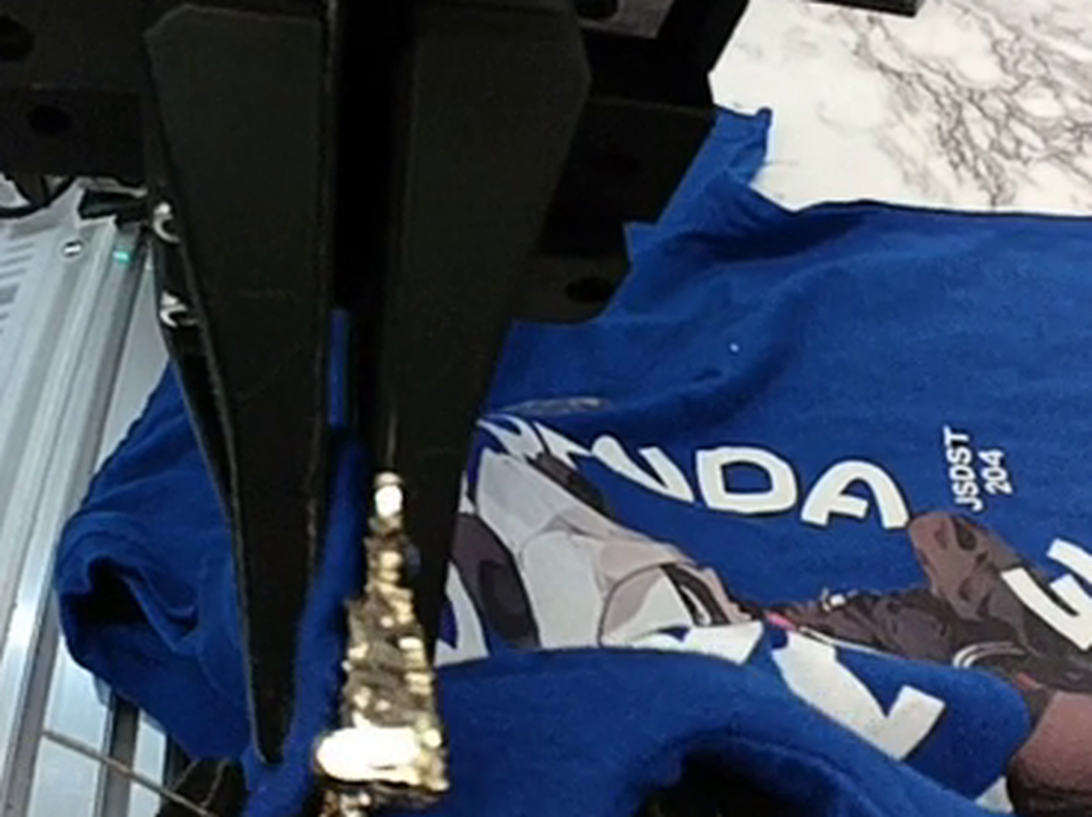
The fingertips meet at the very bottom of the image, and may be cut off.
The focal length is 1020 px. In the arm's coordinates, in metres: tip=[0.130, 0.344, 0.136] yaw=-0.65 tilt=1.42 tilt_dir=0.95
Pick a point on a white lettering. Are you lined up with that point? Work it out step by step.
White lettering: at (830, 498)
Going straight down, the gripper lands at: (407, 804)
Offset right in the image ≈ 0.099 m
Offset up in the image ≈ 0.131 m
Image right, in the arm's axes = (cos(yaw), sin(yaw)) = (cos(-0.65), sin(-0.65)) = (0.796, -0.605)
Image up, in the arm's axes = (-sin(yaw), cos(yaw)) = (0.605, 0.796)
Move = offset right × image right + offset up × image up = 0.099 × (0.796, -0.605) + 0.131 × (0.605, 0.796) = (0.158, 0.044) m
Goal = tip + move = (0.130, 0.344) + (0.158, 0.044) = (0.288, 0.388) m
Distance to move = √(0.158² + 0.044²) = 0.164 m
Lined up (within 0.02 m)? 0.164 ≥ 0.02, so no
